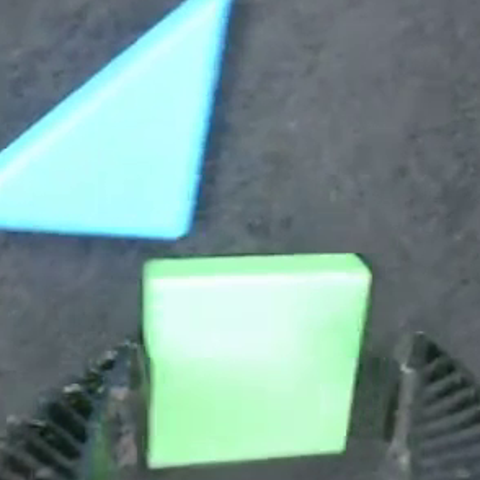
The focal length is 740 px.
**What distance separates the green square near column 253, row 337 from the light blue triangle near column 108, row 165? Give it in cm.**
The direct distance between the green square near column 253, row 337 and the light blue triangle near column 108, row 165 works out to 3.7 cm.

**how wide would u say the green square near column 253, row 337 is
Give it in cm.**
To fit around the green square near column 253, row 337, the fingers should spread 3.5 cm.

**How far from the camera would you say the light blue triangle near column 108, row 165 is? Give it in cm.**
In camera coordinates, the light blue triangle near column 108, row 165 has a depth of 10.3 cm.

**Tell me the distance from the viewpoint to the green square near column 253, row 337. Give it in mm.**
The z-distance from the camera to the green square near column 253, row 337 is 120 mm.

